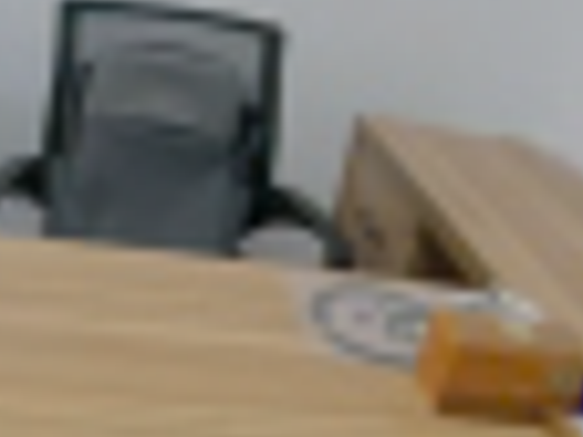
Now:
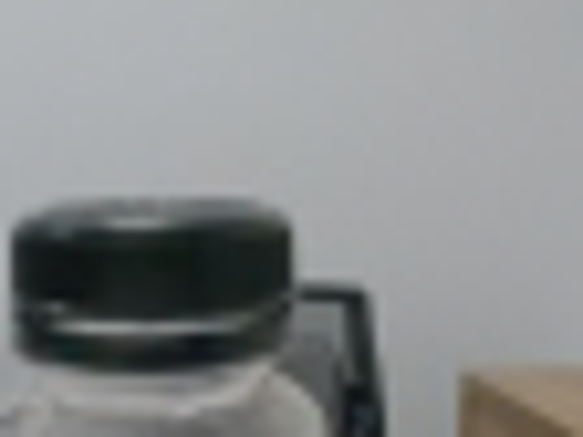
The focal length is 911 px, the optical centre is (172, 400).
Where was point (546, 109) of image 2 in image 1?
out of view
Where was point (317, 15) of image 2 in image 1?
out of view
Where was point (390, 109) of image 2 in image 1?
out of view
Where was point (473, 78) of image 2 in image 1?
out of view
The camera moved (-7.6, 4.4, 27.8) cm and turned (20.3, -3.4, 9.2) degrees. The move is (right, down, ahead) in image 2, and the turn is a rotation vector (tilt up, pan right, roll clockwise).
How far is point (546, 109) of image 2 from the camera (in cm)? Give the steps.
Match in image 1: out of view, so can't triangulate
Depth by eye ≈ 173.0 cm
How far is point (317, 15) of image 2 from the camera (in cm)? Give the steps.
Match in image 1: out of view, so can't triangulate
Depth by eye ≈ 164.1 cm
